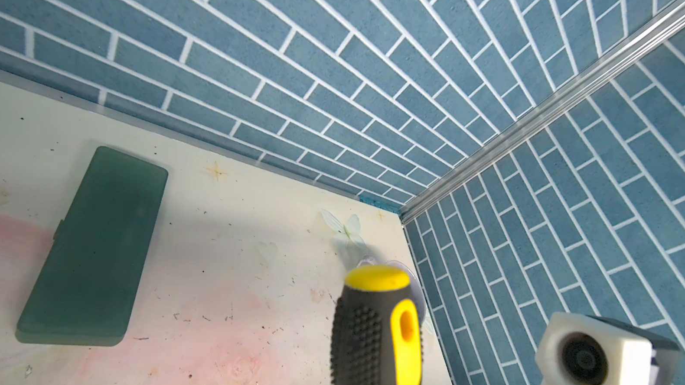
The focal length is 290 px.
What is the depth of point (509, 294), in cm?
61.6
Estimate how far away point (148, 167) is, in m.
0.344
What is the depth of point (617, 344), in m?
0.099
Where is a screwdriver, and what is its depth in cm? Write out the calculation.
Position in the image: (376, 338)
Edges: (331, 369), (421, 369)
Size in the image = 421 - 331 = 90 px
Actual size ≈ 2.3 cm
Depth = focal length × actual size / size in the image = 290 × 2.3 / 90 = 7.4 cm
